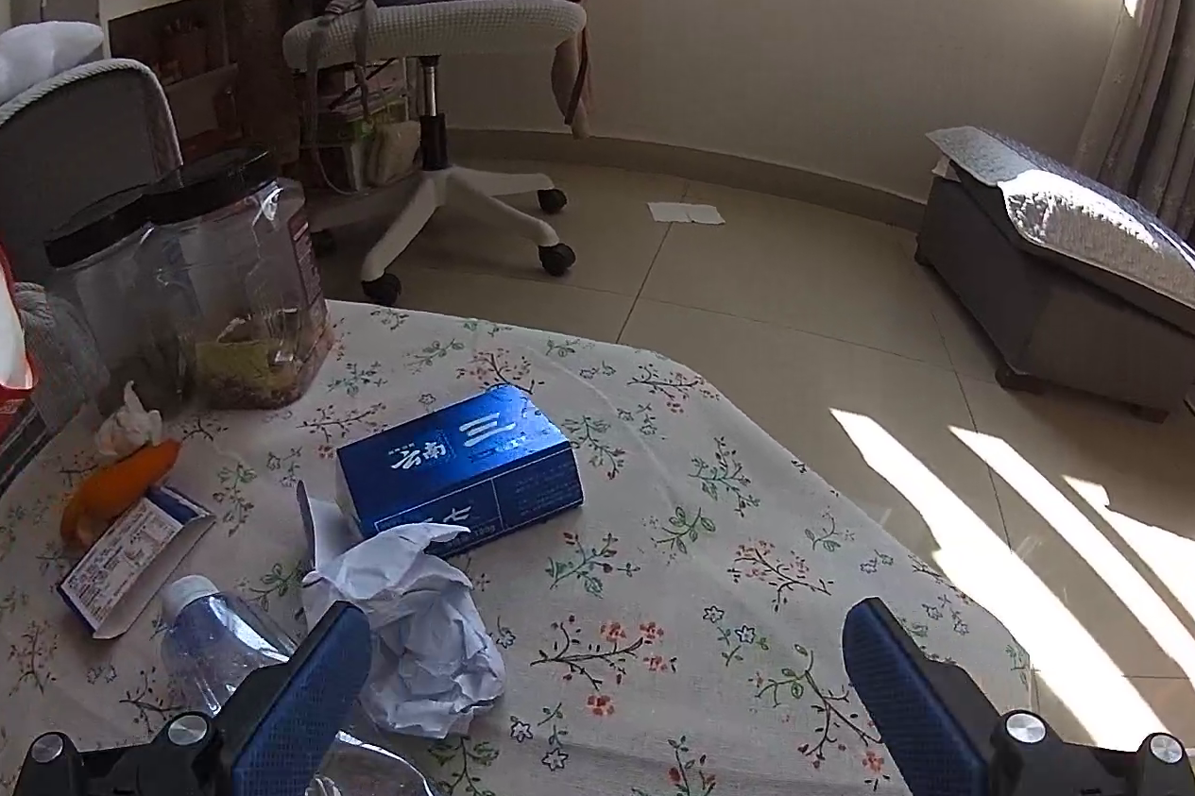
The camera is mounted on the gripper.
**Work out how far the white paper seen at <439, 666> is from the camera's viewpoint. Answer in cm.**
20.2 centimeters

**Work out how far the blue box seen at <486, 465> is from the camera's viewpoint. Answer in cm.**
25.8 centimeters

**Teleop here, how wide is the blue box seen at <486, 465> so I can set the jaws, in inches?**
2.7 inches

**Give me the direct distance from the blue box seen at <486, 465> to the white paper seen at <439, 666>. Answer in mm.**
93 millimeters

